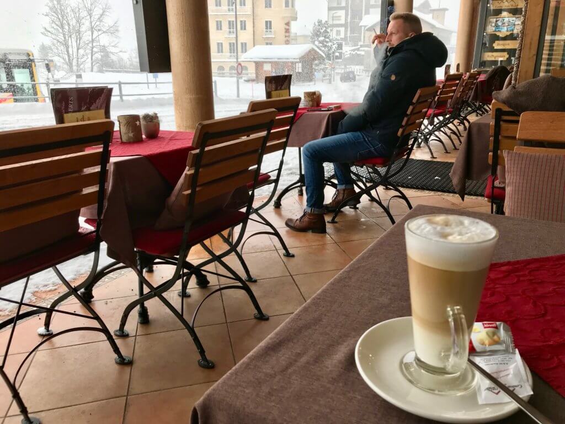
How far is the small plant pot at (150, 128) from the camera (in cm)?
213.7
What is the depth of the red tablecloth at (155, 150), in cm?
184.7
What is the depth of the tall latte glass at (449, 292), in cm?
42.3
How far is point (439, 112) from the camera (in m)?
5.438
